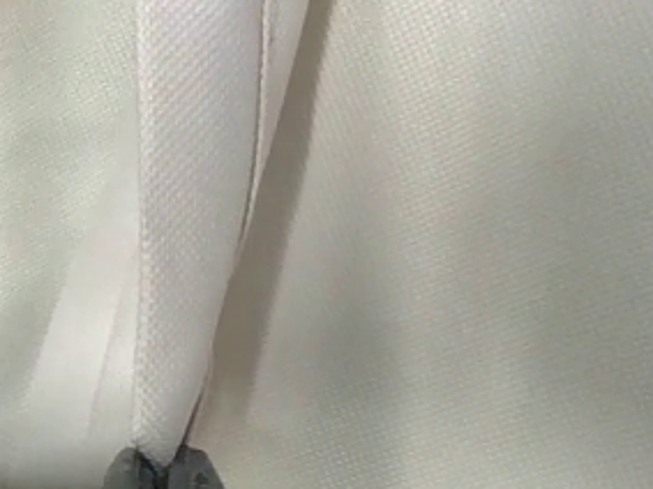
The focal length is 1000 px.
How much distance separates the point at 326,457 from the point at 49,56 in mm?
89

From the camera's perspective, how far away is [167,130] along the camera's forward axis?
5.84 inches

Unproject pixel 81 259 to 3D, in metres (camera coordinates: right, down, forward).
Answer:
(-0.046, 0.003, 0.182)

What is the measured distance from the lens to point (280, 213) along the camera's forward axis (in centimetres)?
17.2

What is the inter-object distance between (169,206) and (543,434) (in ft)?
0.231

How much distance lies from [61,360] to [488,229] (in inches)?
3.15

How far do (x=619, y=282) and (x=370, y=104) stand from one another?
0.157 ft

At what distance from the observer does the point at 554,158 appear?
0.540 ft

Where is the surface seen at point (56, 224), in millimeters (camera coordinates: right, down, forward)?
(-51, -4, 184)

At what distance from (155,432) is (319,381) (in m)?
0.037

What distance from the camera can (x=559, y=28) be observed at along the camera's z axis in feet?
0.537

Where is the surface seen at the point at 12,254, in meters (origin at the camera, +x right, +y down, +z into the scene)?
(-0.060, 0.002, 0.186)

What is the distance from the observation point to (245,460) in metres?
0.177

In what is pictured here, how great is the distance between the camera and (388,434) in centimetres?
17.1

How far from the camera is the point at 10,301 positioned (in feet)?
0.611

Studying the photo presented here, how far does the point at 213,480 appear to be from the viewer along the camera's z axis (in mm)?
126

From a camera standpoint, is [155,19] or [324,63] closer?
[155,19]

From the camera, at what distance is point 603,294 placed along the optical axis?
0.163 m

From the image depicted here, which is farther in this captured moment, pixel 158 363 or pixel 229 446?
pixel 229 446

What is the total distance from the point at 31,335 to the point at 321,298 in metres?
0.057
